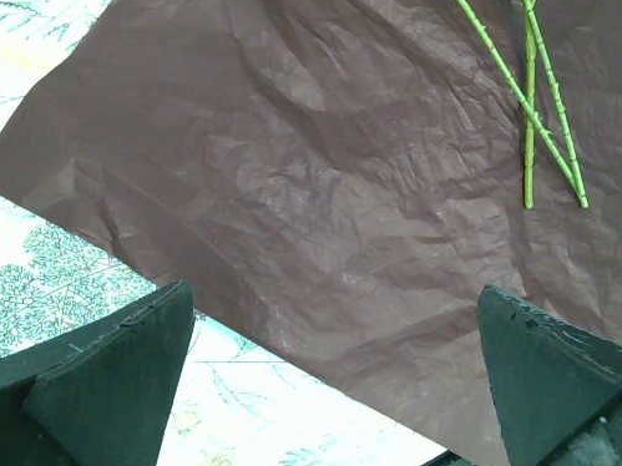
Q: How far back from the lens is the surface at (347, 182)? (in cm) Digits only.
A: 34.9
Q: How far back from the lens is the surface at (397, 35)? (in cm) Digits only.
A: 37.0
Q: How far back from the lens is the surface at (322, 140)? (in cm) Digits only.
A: 34.8
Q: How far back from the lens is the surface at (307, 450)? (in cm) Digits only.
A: 32.2
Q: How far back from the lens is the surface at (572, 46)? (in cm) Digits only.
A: 40.9
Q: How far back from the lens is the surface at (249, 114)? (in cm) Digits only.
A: 33.8
